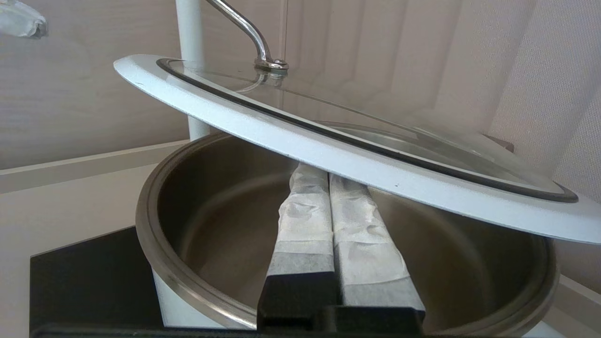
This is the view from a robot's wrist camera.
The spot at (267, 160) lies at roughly 39.6 centimetres from the camera.
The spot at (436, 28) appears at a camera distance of 38.8 centimetres.
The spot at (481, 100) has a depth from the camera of 35.6 centimetres.
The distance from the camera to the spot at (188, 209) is 30.3 centimetres.
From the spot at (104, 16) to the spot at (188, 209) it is 35.9 centimetres.
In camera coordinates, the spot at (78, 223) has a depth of 36.1 centimetres.
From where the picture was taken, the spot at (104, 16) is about 45.0 centimetres away.
